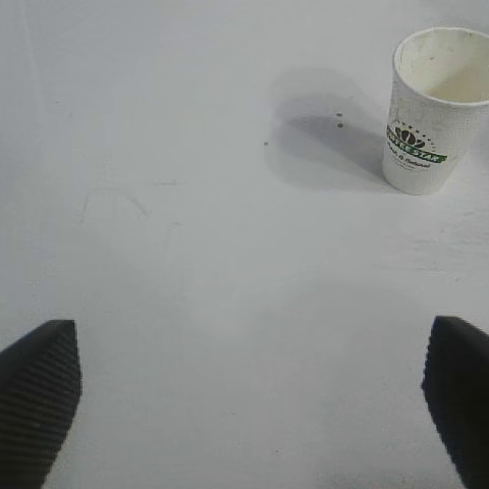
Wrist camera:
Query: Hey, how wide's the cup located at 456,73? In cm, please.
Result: 7.4 cm
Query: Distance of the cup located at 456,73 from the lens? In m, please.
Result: 0.407 m
